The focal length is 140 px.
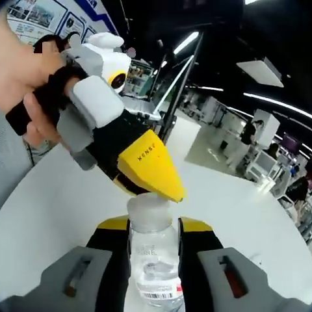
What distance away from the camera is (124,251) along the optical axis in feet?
0.20

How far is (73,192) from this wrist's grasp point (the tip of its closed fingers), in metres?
0.22

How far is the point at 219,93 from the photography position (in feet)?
15.29

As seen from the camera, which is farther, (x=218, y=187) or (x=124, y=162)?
(x=218, y=187)

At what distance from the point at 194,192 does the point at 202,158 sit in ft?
9.39

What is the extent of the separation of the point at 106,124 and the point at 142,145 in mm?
25

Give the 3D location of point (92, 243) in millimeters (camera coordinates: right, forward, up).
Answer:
(-37, 61, -50)

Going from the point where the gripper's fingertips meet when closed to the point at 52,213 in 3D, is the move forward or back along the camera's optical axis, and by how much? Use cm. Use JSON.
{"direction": "forward", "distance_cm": 5.2}

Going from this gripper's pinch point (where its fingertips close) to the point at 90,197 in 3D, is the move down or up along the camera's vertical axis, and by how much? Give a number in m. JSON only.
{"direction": "down", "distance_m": 0.029}

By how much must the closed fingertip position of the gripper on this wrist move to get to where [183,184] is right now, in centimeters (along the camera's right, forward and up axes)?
(7.9, 29.8, -3.5)

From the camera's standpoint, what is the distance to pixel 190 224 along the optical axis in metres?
0.09

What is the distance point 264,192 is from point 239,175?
9.115ft

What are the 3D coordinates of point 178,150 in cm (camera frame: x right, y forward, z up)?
(33.7, 204.2, 8.3)

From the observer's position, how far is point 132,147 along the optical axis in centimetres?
7.6

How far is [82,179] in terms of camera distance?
11.30 inches

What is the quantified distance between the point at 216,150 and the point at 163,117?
407.6 cm

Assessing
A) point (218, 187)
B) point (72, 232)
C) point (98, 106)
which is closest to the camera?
point (98, 106)

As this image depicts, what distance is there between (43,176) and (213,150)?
447.3cm

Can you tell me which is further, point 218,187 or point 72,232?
point 218,187

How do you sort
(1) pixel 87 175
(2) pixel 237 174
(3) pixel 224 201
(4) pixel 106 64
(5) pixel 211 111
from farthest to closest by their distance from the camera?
1. (5) pixel 211 111
2. (2) pixel 237 174
3. (3) pixel 224 201
4. (1) pixel 87 175
5. (4) pixel 106 64

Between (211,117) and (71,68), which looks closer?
(71,68)

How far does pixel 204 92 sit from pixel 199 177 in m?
5.23

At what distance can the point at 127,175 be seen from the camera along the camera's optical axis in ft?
0.27

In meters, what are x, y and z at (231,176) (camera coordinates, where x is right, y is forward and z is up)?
(0.402, 0.645, -0.107)

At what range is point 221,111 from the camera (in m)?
4.93

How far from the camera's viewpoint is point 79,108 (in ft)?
0.22

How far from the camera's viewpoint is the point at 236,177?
658 millimetres
